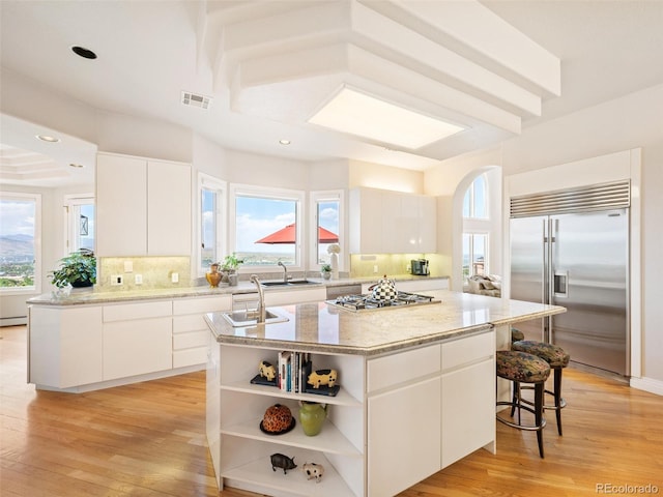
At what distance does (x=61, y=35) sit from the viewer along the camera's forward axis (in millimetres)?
2193

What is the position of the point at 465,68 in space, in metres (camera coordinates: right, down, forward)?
(0.92, -1.23, 2.15)

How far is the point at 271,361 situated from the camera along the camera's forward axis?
1.95 m

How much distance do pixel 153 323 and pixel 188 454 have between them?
5.12 feet

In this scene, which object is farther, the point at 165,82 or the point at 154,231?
the point at 154,231

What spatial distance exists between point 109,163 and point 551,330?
5.33m

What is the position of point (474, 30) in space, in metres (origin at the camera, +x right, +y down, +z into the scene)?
(0.91, -1.39, 2.01)

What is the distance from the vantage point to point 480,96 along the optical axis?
2.30 m

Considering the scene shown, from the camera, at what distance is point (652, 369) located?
9.91 feet

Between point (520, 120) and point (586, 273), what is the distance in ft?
6.42

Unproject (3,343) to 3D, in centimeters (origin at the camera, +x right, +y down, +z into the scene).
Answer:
(-470, 136, 451)

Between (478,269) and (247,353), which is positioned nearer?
(247,353)

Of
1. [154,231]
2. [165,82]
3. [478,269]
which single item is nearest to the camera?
[165,82]

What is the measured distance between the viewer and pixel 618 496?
177cm

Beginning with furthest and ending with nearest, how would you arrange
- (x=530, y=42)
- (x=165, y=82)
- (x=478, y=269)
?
(x=478, y=269) > (x=165, y=82) > (x=530, y=42)

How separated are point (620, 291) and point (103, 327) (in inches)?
204

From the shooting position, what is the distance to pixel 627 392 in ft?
9.86

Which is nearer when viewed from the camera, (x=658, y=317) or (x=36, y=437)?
(x=36, y=437)

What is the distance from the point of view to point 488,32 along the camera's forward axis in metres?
2.07

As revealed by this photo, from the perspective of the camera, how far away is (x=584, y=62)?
2.60m

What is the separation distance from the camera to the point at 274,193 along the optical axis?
5.09 meters

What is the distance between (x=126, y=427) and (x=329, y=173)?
4.17 m

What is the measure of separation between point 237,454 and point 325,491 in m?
0.57
